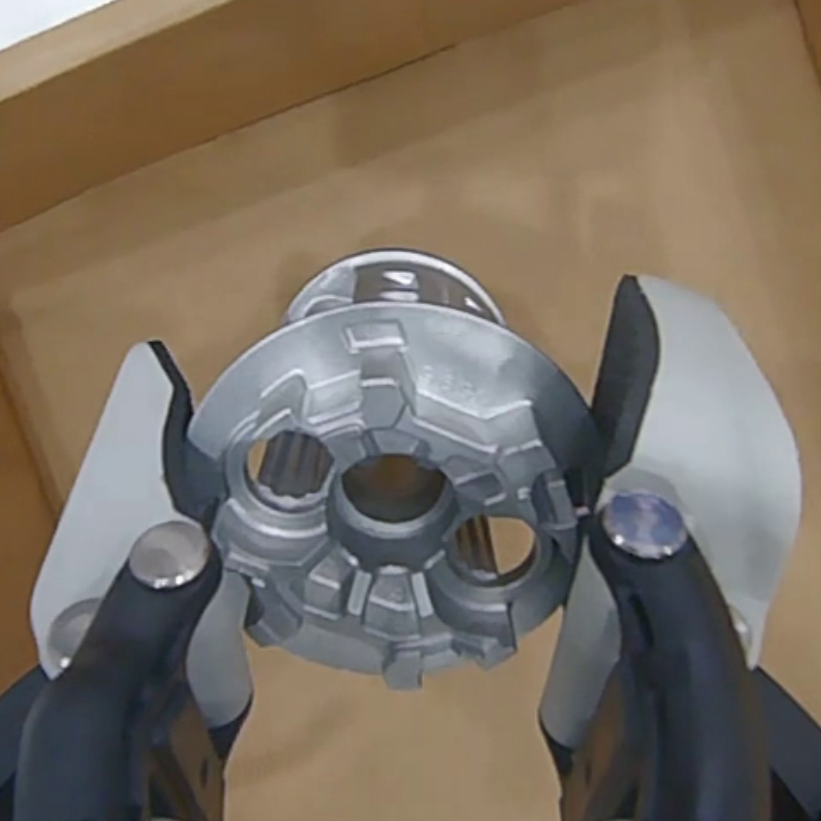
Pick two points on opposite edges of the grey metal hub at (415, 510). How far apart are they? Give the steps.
True size ≈ 5.4 cm
Edge pixels: (256, 345), (531, 630)
Size in pixels = √((531 − 256)² + (630 − 345)²) = 396 px
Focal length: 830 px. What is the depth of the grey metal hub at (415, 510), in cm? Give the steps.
Depth = focal length × true size ÷ size in pixels = 830 × 5.4 ÷ 396 = 11.3 cm
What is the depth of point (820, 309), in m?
0.18
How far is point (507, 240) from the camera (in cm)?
19.3
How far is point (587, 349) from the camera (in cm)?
19.3
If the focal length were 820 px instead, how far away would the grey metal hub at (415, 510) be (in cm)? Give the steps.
Depth = focal length × true size ÷ size in pixels = 820 × 5.4 ÷ 396 = 11.2 cm
